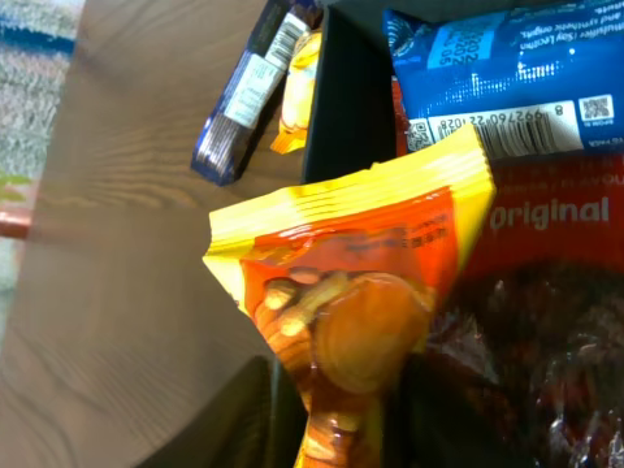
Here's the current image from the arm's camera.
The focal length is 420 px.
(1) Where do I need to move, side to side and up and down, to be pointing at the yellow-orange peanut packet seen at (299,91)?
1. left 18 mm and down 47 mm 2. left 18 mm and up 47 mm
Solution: 2
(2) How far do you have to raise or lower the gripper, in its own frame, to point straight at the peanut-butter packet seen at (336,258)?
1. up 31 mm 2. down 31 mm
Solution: 1
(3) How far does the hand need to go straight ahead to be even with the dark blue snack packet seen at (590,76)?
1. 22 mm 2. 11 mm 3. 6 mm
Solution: 1
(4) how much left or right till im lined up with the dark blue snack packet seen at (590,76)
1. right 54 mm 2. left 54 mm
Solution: 1
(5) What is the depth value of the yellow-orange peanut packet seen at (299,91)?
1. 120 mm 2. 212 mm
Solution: 2
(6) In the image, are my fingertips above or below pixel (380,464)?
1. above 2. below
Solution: 1
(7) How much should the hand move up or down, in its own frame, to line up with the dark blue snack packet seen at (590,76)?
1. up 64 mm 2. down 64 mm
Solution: 1
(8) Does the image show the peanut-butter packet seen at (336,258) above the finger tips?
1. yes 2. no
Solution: 1
